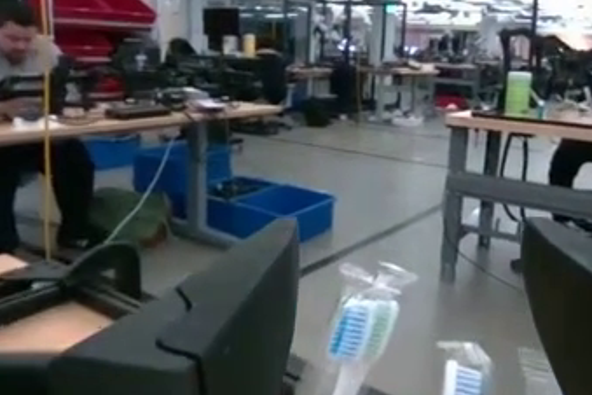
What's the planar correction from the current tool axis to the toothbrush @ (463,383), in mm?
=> right by 35 mm; down by 123 mm
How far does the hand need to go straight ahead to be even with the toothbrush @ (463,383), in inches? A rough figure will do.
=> roughly 4 in
